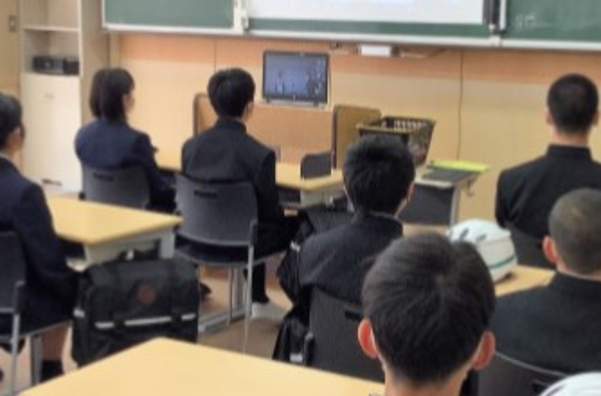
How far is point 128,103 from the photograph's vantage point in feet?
16.6

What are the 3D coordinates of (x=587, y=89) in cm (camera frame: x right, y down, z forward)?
(98, -37, 359)

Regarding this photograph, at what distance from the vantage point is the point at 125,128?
5.03m

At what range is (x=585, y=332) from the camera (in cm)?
227

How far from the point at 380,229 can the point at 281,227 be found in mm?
1882

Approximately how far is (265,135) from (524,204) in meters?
2.84

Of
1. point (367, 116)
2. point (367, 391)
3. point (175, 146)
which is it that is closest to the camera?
point (367, 391)

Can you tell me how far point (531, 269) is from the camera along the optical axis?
3530 mm

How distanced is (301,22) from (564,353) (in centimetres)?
437

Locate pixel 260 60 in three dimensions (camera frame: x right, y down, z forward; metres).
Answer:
(-0.26, -0.88, 6.83)

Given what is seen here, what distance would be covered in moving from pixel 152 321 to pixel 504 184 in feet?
4.37

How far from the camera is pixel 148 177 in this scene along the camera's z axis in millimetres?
4996

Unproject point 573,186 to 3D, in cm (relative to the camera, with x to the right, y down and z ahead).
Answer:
(93, -4, 359)

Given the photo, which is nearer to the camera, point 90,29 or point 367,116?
point 367,116

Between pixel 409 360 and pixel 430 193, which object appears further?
pixel 430 193

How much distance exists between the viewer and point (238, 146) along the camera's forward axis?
4732mm

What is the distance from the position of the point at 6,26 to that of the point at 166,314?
4.76 meters

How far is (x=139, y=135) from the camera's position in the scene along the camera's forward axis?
502 centimetres

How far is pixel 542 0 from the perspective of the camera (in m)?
5.50

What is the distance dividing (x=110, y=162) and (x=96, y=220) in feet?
3.10

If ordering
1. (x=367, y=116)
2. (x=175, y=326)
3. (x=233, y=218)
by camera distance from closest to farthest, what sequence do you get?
(x=175, y=326) → (x=233, y=218) → (x=367, y=116)

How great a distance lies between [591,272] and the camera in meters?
2.41

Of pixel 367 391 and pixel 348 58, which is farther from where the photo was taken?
pixel 348 58
